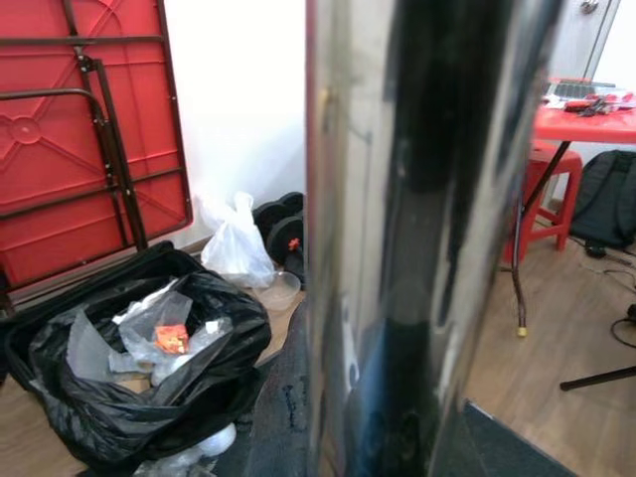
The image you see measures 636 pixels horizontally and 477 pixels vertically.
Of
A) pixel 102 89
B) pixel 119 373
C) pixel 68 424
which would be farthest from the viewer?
pixel 102 89

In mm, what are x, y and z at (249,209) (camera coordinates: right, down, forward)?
(-275, -103, 1505)

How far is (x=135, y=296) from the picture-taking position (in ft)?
3.385

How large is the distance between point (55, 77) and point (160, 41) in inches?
12.73

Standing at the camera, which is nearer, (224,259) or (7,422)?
(7,422)

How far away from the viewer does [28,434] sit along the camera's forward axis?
978 millimetres

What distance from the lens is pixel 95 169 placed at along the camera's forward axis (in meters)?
1.183

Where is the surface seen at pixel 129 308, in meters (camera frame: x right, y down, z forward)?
(-0.478, 0.177, 0.986)

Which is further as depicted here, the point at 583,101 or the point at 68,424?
the point at 583,101

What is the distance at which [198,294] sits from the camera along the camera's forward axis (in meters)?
1.090

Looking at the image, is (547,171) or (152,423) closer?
(152,423)

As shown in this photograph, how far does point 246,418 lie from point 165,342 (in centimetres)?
27.6

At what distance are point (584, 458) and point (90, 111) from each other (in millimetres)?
1595

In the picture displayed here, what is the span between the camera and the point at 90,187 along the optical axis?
46.81 inches

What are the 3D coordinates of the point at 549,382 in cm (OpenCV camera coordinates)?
(67.2, 43.5, 119.9)

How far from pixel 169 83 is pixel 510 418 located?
1403mm

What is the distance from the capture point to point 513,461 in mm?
969

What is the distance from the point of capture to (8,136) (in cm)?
100.4

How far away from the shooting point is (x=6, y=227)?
1061 millimetres

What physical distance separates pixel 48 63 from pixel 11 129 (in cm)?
19.3

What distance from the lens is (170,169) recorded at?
4.466 feet

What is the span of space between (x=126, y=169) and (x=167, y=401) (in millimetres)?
728

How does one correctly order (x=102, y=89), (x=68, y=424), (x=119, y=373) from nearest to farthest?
(x=68, y=424), (x=119, y=373), (x=102, y=89)
